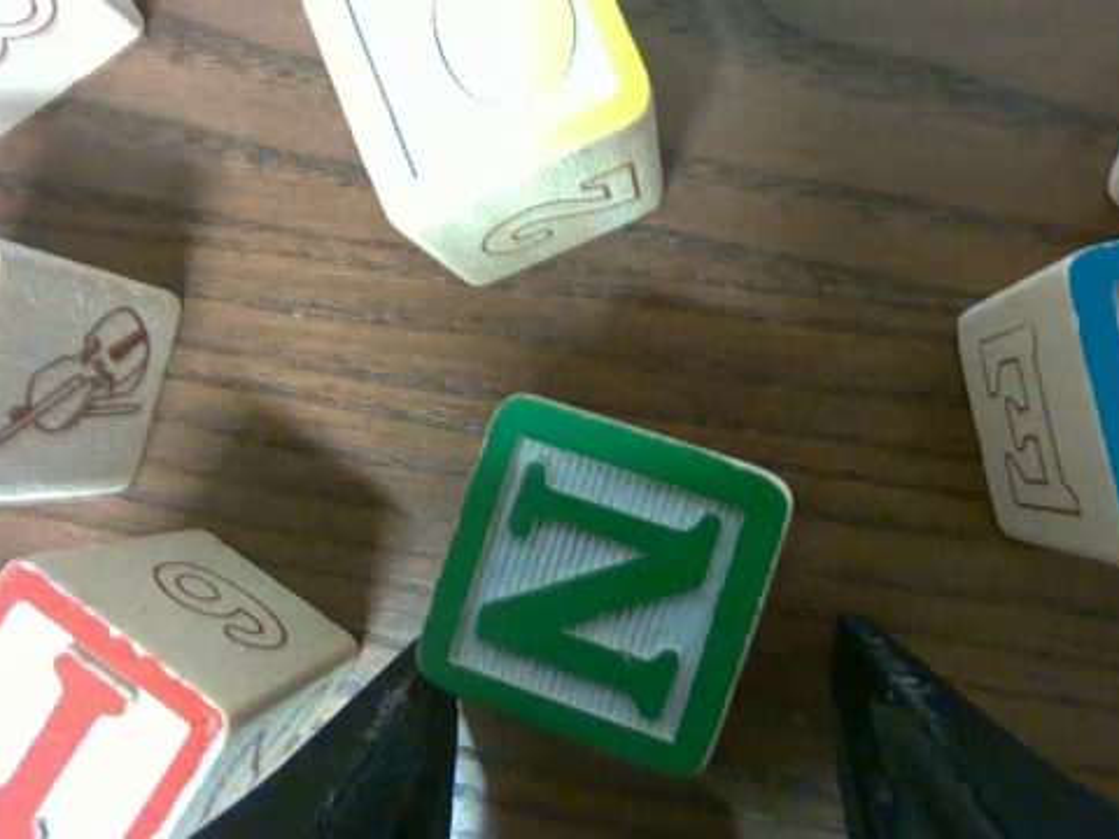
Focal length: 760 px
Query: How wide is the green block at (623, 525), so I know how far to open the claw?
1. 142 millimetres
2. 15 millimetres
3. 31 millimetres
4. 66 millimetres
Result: 3
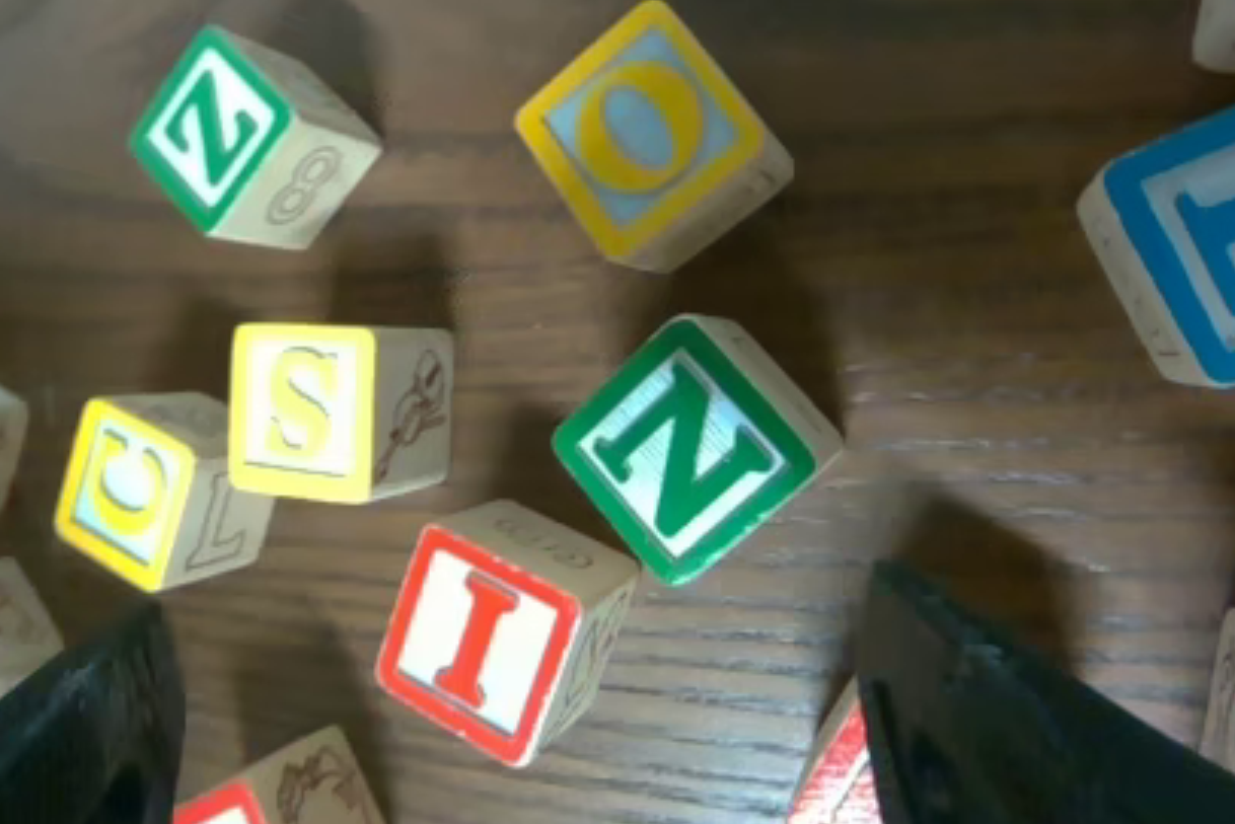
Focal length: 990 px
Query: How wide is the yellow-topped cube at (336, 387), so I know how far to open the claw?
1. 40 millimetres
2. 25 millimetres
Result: 1
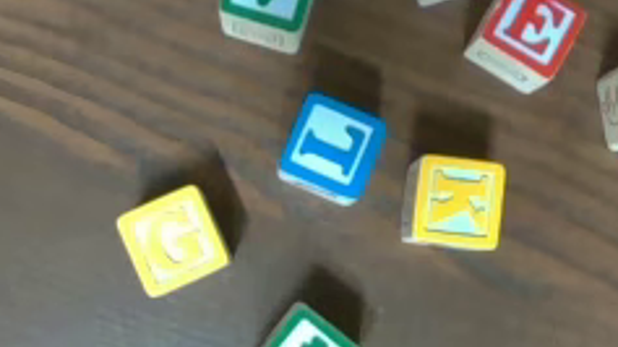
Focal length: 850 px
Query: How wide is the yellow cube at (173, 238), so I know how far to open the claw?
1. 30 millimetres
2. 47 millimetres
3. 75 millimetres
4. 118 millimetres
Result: 1
